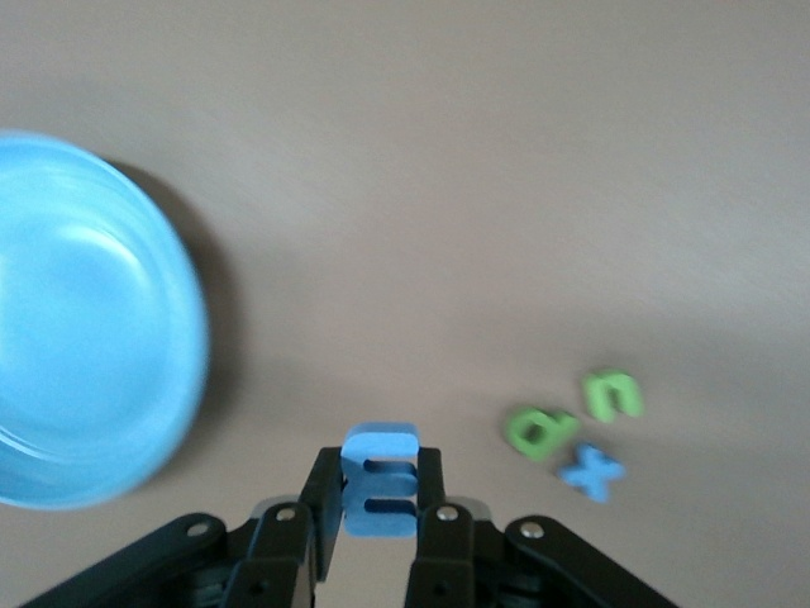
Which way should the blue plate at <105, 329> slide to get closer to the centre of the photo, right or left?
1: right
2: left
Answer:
1: right
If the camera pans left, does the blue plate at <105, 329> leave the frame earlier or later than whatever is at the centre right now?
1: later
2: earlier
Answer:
1: later
